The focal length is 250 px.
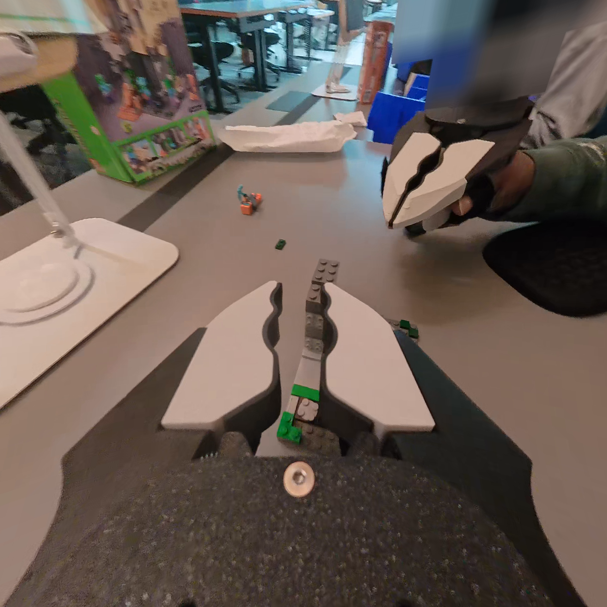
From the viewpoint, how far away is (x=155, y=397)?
6.8 centimetres

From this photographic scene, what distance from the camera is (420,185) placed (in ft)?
0.614

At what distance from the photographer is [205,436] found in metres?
0.060

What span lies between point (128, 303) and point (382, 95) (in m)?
0.653

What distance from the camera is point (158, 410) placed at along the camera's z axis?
6.5 cm

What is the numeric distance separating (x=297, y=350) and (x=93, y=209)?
35.9 cm

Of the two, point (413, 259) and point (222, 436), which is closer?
point (222, 436)

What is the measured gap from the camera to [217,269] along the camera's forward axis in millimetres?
289

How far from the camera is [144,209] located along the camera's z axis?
1.179 ft

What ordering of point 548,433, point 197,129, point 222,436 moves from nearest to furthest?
1. point 222,436
2. point 548,433
3. point 197,129

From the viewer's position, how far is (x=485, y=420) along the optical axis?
64mm

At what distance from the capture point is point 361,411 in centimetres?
6.6

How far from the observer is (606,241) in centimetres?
30.7

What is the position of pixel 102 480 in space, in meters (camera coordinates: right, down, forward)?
(-0.041, 0.036, 0.052)

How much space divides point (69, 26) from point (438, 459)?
38.9 centimetres

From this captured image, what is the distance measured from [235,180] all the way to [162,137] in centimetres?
12.8

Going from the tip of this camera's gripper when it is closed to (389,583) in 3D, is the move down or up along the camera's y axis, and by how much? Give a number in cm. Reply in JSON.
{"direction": "down", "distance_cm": 5.1}

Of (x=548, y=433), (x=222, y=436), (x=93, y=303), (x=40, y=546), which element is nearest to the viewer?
(x=222, y=436)

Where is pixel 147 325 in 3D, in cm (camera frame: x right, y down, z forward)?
(-14.6, 2.1, 23.9)

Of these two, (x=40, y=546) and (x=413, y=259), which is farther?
(x=413, y=259)

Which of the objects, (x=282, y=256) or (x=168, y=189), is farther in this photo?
(x=168, y=189)

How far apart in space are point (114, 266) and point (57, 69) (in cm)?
16.9

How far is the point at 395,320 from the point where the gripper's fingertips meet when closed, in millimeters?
144

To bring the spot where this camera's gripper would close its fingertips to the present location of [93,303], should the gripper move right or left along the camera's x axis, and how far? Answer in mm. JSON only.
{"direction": "left", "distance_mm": 203}

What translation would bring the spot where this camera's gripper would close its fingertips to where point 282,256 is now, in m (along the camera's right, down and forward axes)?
(-0.024, -0.047, 0.162)

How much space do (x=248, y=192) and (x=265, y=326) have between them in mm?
361

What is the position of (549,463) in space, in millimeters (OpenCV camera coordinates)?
(171, 111, 177)
